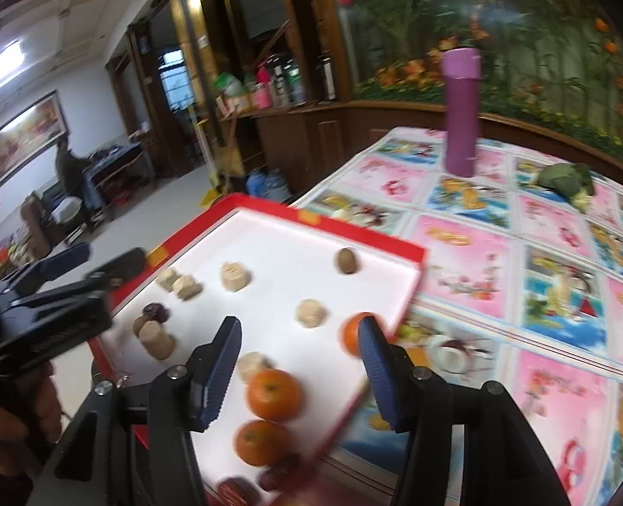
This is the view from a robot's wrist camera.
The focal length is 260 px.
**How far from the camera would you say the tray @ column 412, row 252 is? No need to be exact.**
23 cm

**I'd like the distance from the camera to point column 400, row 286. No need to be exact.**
23 cm

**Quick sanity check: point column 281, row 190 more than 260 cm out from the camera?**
no

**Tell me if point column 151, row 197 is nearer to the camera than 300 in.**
yes

